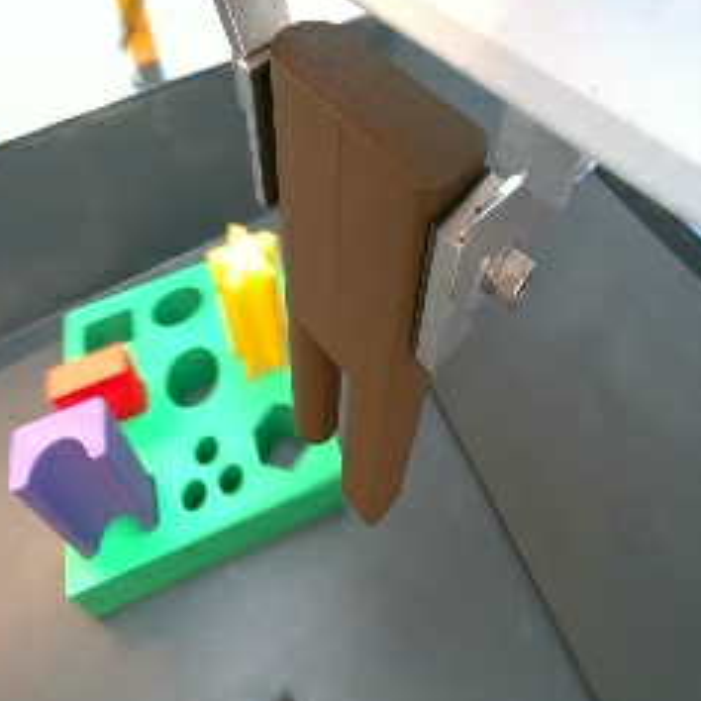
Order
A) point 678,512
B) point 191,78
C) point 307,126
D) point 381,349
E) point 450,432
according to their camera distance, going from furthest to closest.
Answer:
point 191,78 > point 450,432 > point 678,512 > point 381,349 > point 307,126

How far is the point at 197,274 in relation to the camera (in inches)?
19.48

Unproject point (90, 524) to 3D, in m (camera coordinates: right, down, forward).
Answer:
(-0.200, 0.101, 0.349)

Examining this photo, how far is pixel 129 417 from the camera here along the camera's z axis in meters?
0.415

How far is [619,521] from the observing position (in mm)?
356

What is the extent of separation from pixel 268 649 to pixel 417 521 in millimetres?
152

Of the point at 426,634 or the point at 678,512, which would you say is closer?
the point at 678,512

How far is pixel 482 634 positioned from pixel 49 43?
0.698m

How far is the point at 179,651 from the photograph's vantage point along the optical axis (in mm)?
376

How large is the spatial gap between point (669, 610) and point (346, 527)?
0.245 m

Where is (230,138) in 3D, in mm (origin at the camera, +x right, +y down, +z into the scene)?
(-144, -191, 545)

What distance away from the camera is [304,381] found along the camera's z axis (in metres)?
0.205

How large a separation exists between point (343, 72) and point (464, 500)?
37.1 cm

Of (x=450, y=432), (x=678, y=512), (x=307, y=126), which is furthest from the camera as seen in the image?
(x=450, y=432)

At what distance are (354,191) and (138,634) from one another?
38.1 cm

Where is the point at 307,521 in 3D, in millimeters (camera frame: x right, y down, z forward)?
(-40, 117, 425)

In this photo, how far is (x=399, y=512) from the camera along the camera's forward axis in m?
0.429

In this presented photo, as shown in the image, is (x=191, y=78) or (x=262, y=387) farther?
(x=191, y=78)

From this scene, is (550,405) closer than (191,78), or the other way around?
(550,405)

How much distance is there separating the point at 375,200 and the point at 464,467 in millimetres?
369

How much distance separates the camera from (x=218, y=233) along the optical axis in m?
0.588

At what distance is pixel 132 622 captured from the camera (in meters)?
0.385

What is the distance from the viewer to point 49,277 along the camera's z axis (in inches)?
20.29
